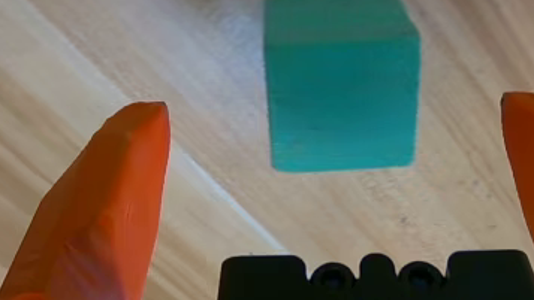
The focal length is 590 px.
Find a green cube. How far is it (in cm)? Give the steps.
Pixel: (343, 81)
Endpoints: (266, 84), (419, 76)
Span in pixels = sqrt((419 - 266)^2 + (84 - 76)^2) = 153 px
Actual span: about 3.9 cm
Depth = focal length * actual span / span in pixels = 590 * 3.9 / 153 = 15.0 cm
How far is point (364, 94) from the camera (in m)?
0.154
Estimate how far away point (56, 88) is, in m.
0.195
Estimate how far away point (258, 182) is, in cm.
21.6
